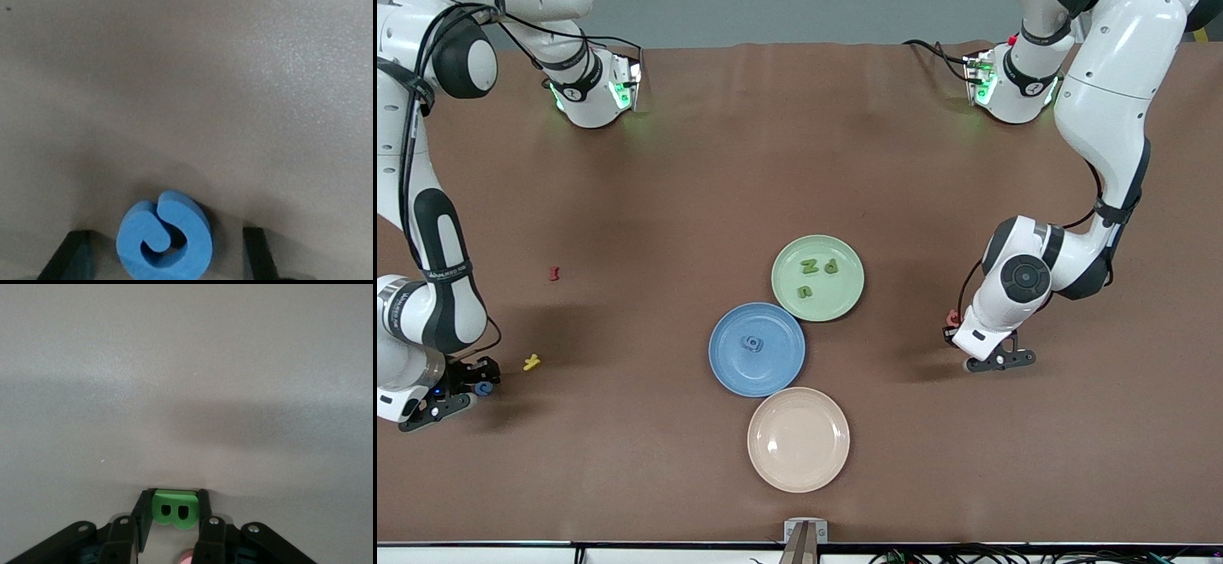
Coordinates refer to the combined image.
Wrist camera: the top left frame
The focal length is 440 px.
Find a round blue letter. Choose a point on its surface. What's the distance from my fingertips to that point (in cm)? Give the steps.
Where the fingertips would meet: pixel (166, 254), depth ≈ 16.4 cm
Round blue letter: pixel (135, 260), depth ≈ 14.4 cm
Ahead = object depth - fingertip depth = 14.4 - 16.4 = -2.0 cm
Right of the fingertips ≈ -0.9 cm
Down from the fingertips ≈ -0.5 cm
Distance = sqrt(ahead^2 + right^2 + down^2) = sqrt((-2.0)^2 + (-0.9)^2 + (-0.5)^2) = 2.2 cm
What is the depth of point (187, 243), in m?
0.142
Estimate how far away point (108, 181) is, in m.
0.148
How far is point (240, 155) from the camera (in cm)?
14.7
